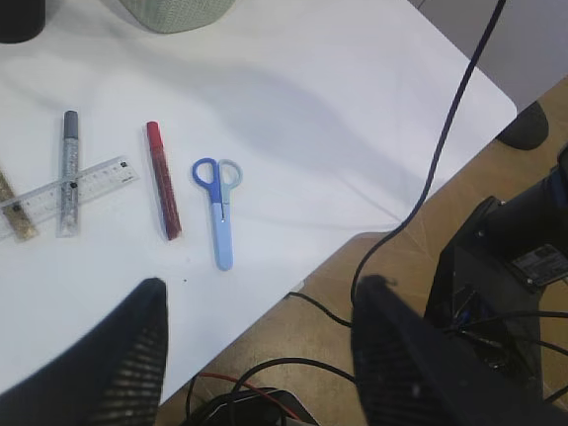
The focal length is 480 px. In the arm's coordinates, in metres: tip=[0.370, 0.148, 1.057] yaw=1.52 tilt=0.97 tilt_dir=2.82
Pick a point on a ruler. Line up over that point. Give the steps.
Ruler: at (35, 210)
Spot straight below the gripper: (109, 424)
Offset right in the picture ~ -0.087 m
Offset up in the picture ~ 0.159 m
Picture right, in the arm's axes = (cos(yaw), sin(yaw)) = (cos(1.52), sin(1.52)) = (0.051, 0.999)
Picture up, in the arm's axes = (-sin(yaw), cos(yaw)) = (-0.999, 0.051)
Move = offset right * picture right + offset up * picture up = -0.087 * (0.051, 0.999) + 0.159 * (-0.999, 0.051) = (-0.163, -0.079) m
New position = tip + move = (0.370, 0.148) + (-0.163, -0.079) = (0.207, 0.069) m
Distance to move = sqrt((-0.163)**2 + (-0.079)**2) = 0.181 m
Lined up already (within 0.02 m)? 0.181 >= 0.02, so no
